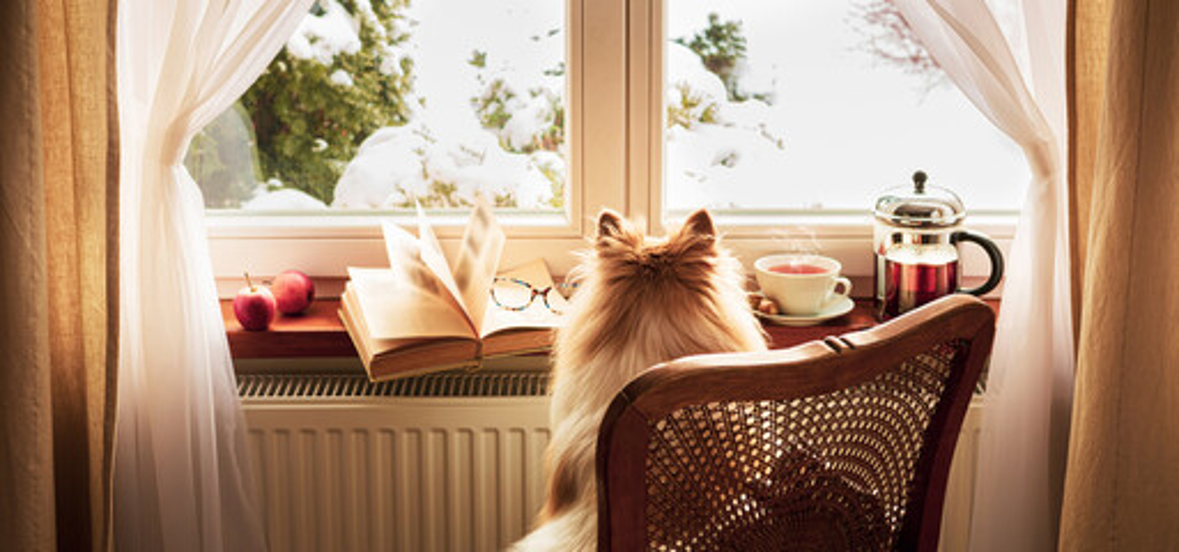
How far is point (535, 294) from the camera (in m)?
1.877
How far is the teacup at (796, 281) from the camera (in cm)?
182.9
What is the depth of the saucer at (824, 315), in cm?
181.9
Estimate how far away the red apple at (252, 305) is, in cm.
179.7
